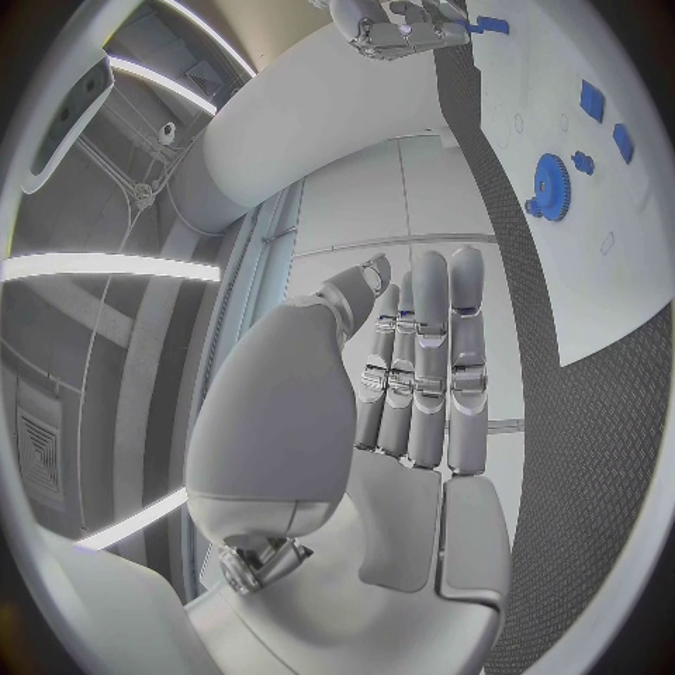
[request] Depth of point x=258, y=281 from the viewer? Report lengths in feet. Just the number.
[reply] 5.7
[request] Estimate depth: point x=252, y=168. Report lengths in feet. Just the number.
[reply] 3.6
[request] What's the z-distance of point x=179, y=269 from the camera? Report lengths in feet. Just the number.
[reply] 3.1
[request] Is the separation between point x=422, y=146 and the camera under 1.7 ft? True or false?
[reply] false
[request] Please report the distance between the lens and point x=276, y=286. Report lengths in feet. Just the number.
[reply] 5.3
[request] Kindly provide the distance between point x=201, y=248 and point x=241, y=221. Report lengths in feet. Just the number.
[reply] 1.5
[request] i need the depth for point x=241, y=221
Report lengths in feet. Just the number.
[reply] 5.4
